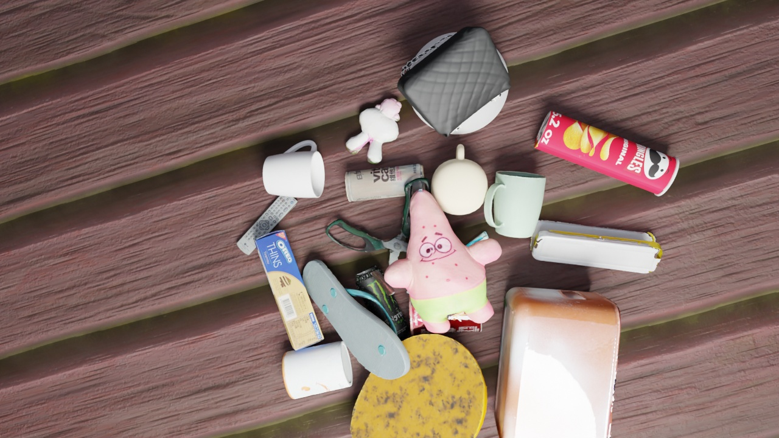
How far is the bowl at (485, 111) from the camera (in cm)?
95.4
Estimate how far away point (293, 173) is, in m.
0.944
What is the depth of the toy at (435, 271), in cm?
89.5
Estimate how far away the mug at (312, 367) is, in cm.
97.9
